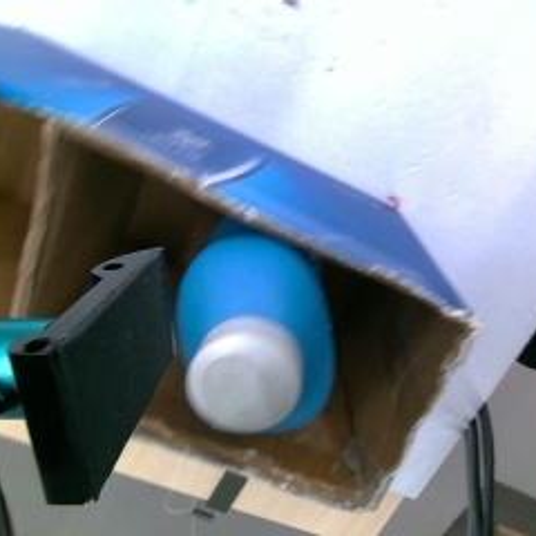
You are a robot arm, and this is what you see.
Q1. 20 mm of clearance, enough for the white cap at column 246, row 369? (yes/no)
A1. No

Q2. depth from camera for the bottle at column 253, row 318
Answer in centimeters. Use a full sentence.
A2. Looking through the camera, the bottle at column 253, row 318 is about 14.6 cm away.

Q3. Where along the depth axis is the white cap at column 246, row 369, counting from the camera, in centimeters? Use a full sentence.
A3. The white cap at column 246, row 369 is at a depth of 13.7 cm.

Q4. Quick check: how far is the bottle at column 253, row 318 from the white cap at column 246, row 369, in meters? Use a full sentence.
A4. The bottle at column 253, row 318 and the white cap at column 246, row 369 are 0.017 m apart.

